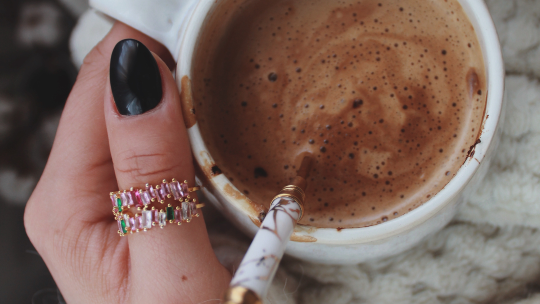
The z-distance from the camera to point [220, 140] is 13 cm.
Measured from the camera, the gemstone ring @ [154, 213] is 11 cm away.
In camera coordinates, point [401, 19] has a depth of 13 cm.
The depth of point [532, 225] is 14 cm.
